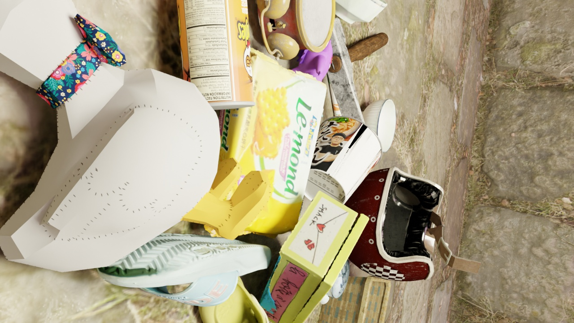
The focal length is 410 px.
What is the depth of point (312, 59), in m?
0.620
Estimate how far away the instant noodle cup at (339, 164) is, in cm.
69.9
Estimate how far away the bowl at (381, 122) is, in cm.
91.6
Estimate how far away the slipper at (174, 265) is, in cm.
47.1
